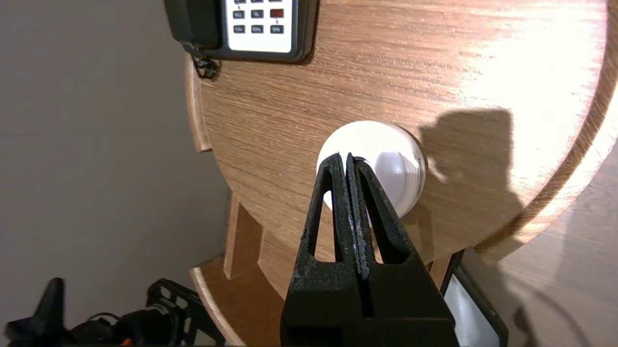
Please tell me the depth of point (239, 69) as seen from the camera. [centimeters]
approximately 34.6 cm

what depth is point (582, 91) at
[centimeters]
approximately 19.8 cm

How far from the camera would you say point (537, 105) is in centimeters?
approximately 21.1 cm

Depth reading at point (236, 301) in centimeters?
approximately 44.5 cm

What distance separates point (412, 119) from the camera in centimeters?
approximately 25.7 cm

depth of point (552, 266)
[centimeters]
approximately 66.4 cm

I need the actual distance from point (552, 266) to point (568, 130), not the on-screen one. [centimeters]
approximately 62.1 cm

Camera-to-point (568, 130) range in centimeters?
approximately 20.4 cm

